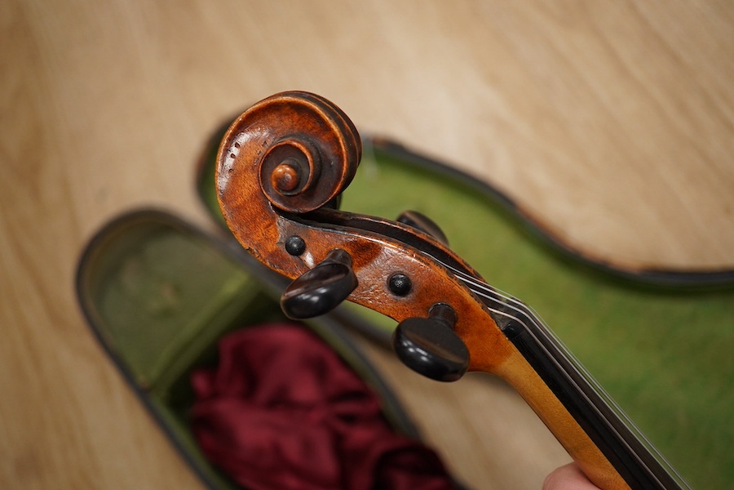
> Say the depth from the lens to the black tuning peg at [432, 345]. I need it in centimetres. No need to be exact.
22 centimetres
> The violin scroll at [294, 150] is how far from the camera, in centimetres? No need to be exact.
24 centimetres
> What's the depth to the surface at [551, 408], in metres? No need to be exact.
0.26 metres
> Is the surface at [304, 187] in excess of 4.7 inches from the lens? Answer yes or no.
yes
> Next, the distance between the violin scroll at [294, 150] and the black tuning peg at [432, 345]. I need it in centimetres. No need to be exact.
7 centimetres
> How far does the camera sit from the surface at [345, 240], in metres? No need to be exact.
0.26 metres
